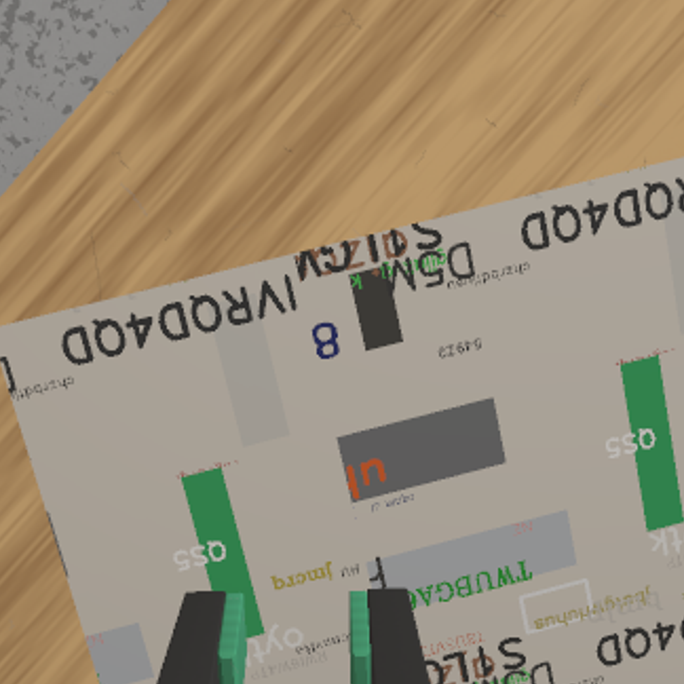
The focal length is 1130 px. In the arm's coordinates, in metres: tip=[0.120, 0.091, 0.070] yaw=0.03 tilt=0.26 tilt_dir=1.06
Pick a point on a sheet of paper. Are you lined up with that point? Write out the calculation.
Sheet of paper: pixel (552, 533)
Going straight down, the gripper lands at: (246, 441)
Offset right in the picture ≈ 0.075 m
Offset up in the picture ≈ -0.027 m
Picture right, in the arm's axes = (cos(yaw), sin(yaw)) = (cos(0.03), sin(0.03)) = (1.000, 0.030)
Picture up, in the arm's axes = (-sin(yaw), cos(yaw)) = (-0.030, 1.000)
Move = offset right × picture right + offset up × picture up = 0.075 × (1.000, 0.030) + (-0.027) × (-0.030, 1.000) = (0.076, -0.025) m
Target = tip + move = (0.120, 0.091) + (0.076, -0.025) = (0.196, 0.066) m
Distance to move = √(0.076² + (-0.025)²) = 0.080 m
Lined up (within 0.02 m)? 0.080 ≥ 0.02, so no
